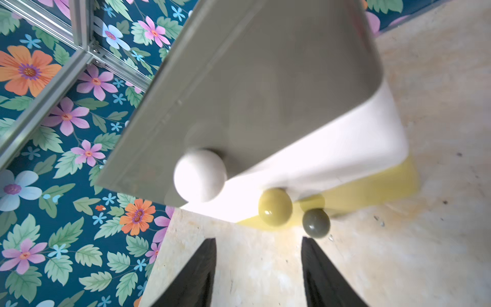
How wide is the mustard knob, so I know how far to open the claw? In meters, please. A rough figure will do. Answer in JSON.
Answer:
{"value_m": 0.03}
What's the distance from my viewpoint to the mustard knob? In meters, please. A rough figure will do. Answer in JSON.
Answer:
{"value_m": 0.13}
